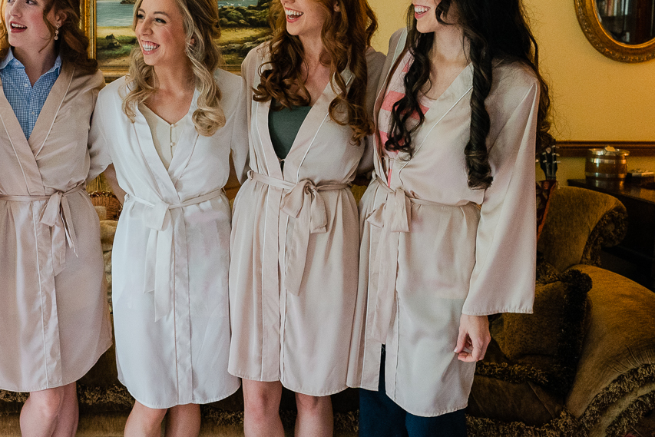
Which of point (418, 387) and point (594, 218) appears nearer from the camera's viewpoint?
point (418, 387)

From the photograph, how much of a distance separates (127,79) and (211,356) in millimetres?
792

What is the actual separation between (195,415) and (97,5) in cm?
213

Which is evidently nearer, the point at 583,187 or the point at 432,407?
the point at 432,407

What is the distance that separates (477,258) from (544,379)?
68 cm

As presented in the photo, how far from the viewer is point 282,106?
1785 mm

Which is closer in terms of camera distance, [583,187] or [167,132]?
[167,132]

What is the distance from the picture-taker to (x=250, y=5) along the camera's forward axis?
3.27 m

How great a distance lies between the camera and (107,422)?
7.08 feet

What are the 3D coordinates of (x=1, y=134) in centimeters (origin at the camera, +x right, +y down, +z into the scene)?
(-87, -22, 164)

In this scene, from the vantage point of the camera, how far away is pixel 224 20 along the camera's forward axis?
10.6 ft

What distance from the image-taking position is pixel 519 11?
170 centimetres

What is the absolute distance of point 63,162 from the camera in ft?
5.63

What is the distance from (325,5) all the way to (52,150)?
0.82 m

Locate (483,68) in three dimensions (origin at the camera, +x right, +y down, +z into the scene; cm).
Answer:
(35, -36, 166)

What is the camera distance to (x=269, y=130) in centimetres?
180

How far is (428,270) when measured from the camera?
1806 millimetres

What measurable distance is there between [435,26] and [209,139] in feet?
2.07

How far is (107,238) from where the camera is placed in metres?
2.80

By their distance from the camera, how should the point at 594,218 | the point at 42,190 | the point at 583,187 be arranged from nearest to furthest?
the point at 42,190 < the point at 594,218 < the point at 583,187

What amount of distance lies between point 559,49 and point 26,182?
2914 millimetres

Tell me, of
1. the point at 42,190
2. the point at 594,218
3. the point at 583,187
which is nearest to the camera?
the point at 42,190

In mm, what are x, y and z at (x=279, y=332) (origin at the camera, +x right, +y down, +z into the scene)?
(-142, 298, 1853)
